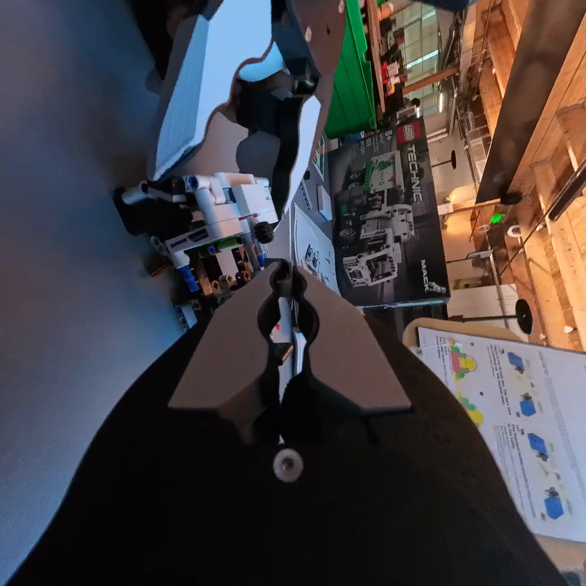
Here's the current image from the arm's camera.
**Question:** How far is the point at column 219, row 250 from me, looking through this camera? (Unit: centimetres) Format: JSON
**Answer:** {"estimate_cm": 16.6}

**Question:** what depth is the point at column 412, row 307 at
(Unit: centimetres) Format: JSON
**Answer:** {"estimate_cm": 126.9}

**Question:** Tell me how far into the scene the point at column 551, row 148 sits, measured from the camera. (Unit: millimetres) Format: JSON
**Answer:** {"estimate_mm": 4528}

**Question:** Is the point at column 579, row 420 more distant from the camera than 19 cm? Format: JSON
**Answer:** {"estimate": true}

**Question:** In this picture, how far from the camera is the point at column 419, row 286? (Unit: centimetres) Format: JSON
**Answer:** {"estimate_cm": 42.5}

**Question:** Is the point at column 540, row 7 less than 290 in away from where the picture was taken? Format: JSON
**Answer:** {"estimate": true}

